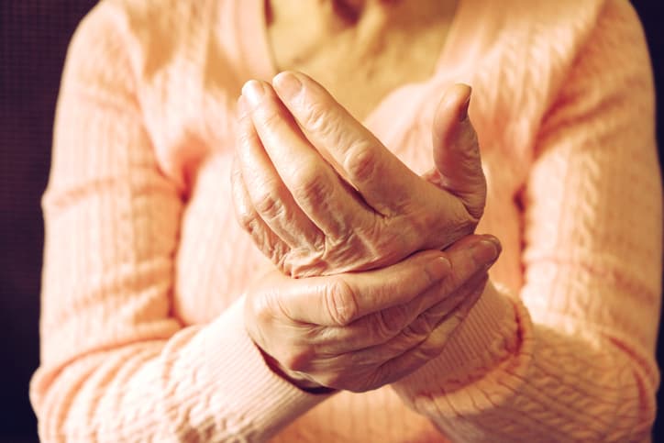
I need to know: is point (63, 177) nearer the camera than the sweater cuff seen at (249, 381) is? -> no
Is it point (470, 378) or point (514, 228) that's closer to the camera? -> point (470, 378)
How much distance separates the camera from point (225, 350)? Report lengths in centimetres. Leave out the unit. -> 68.6
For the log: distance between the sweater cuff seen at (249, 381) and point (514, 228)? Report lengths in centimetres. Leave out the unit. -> 25.1
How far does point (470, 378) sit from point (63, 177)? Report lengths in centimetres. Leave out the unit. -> 35.7
